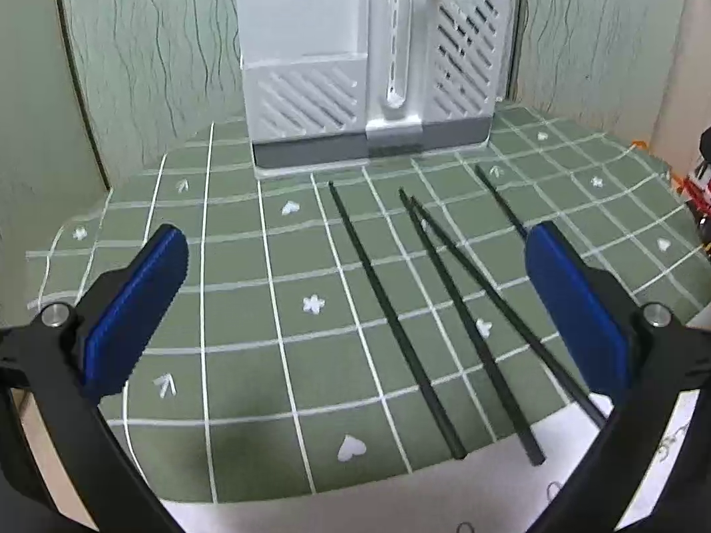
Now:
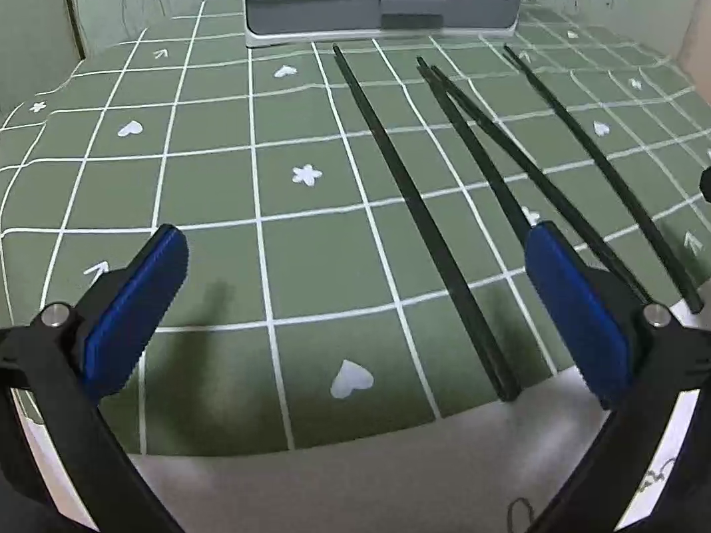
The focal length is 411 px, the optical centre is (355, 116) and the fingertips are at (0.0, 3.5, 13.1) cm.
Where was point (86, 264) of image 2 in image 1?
[153, 376]
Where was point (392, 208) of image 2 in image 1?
[377, 328]
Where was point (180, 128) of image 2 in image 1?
[210, 263]
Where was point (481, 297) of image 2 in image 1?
[441, 390]
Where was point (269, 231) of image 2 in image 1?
[289, 349]
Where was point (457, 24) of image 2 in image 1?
[436, 147]
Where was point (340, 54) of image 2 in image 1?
[334, 188]
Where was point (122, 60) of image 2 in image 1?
[150, 192]
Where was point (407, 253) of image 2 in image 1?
[388, 361]
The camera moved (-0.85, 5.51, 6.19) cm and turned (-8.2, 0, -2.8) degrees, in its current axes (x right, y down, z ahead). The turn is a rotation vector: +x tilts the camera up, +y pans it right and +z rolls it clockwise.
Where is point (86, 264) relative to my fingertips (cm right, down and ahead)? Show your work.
Same point in image 1: (153, 376)
Lens distortion: too large to triangulate
Depth ~ 14.0 cm
Right of the camera ~ -11.5 cm
Down from the camera ~ 6.3 cm
From the fingertips = (right, down, depth) - fingertips = (-11.5, 6.3, 14.0) - (0.0, 3.5, 13.1) = (-11.5, 2.8, 0.9) cm
Between the fingers? no
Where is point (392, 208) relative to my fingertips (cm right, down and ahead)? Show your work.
Same point in image 1: (377, 328)
Lens distortion: too large to triangulate
Depth ~ 18.2 cm
Right of the camera = (x - centre x) * depth / focal length = (392 - 355) * 18.2 / 411 = 1.6 cm
Down from the camera = (y - centre y) * depth / focal length = (208 - 116) * 18.2 / 411 = 4.1 cm
From the fingertips = (right, down, depth) - fingertips = (1.6, 4.1, 18.2) - (0.0, 3.5, 13.1) = (1.6, 0.6, 5.1) cm
Between the fingers? no
